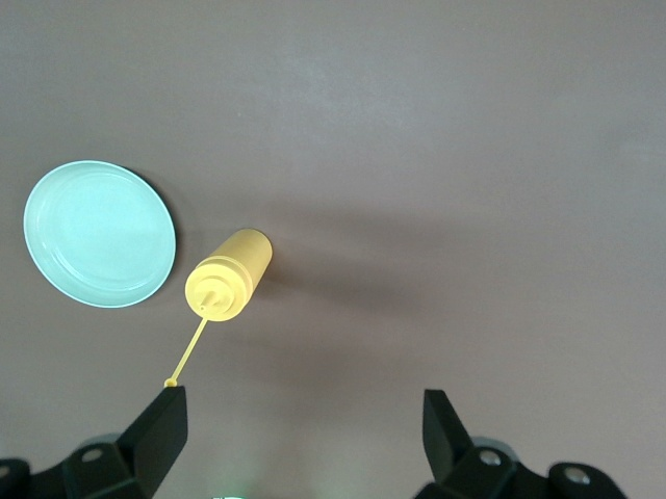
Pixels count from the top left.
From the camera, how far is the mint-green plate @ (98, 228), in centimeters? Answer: approximately 54.5 cm
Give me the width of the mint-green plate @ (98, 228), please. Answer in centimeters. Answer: approximately 20.0 cm
